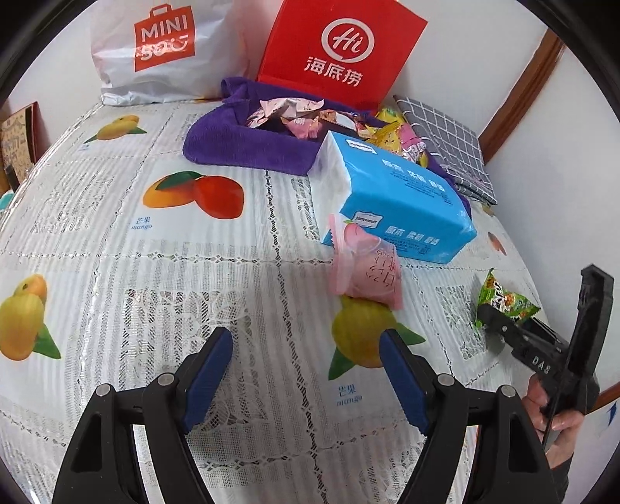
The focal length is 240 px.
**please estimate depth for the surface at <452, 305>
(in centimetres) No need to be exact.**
About 20 cm

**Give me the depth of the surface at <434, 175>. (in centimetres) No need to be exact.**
About 21 cm

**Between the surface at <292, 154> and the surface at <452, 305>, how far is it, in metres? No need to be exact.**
About 0.21 m

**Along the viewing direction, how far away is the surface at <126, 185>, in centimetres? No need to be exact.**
About 15 cm

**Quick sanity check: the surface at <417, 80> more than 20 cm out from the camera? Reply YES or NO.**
YES

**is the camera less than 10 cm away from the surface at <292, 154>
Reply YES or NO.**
NO

